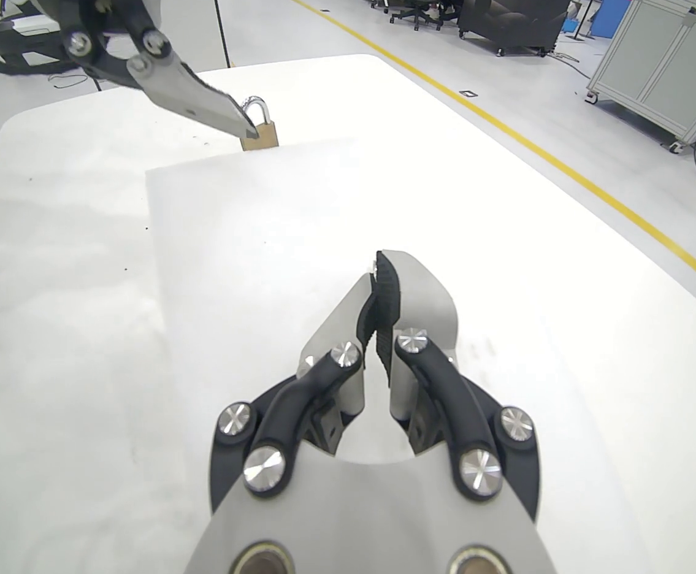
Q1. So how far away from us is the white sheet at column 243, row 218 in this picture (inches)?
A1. 10.6in, roughly.

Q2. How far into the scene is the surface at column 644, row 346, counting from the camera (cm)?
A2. Estimated at 20.0cm.

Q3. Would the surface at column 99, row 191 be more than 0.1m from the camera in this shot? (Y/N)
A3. Y.

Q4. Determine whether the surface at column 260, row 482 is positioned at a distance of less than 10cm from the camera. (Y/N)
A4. Y.

